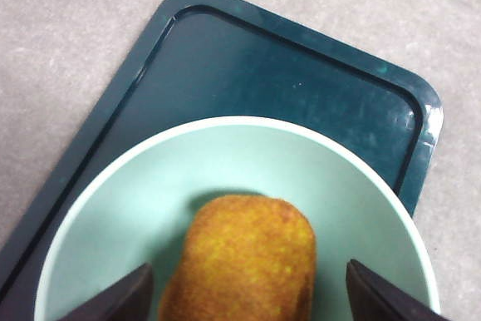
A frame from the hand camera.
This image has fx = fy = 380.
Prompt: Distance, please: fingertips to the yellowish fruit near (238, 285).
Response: My estimate: 0.8 cm.

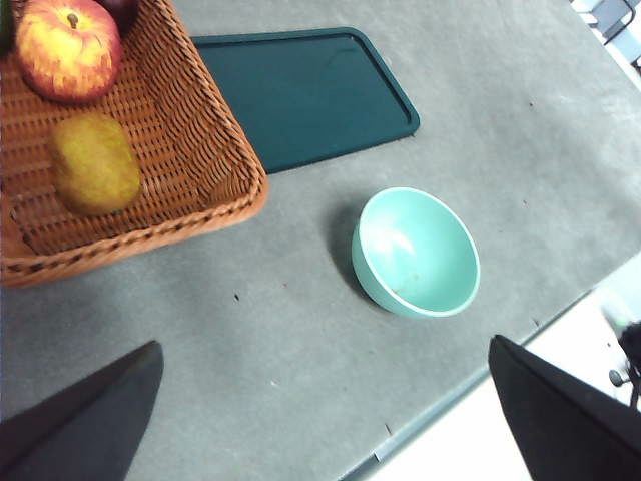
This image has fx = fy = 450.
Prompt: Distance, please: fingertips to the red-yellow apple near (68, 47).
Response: My estimate: 30.7 cm.

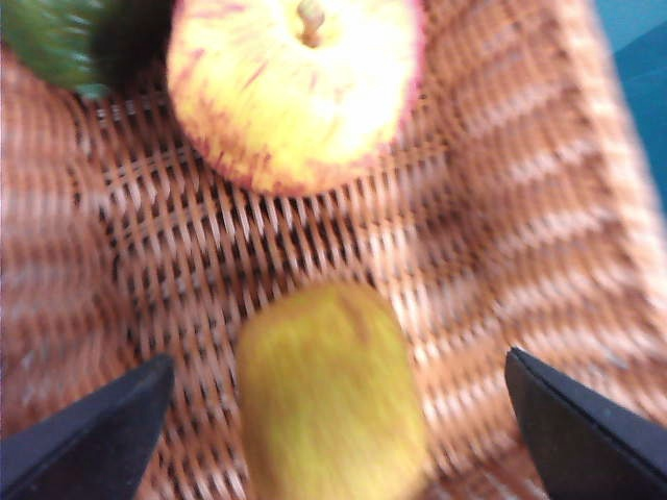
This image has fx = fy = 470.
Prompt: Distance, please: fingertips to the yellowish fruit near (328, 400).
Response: My estimate: 1.0 cm.

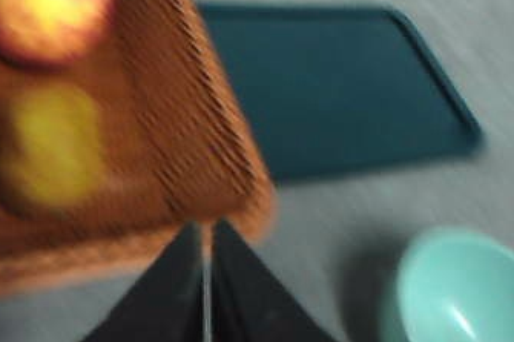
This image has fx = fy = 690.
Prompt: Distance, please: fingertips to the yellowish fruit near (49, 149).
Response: My estimate: 22.9 cm.

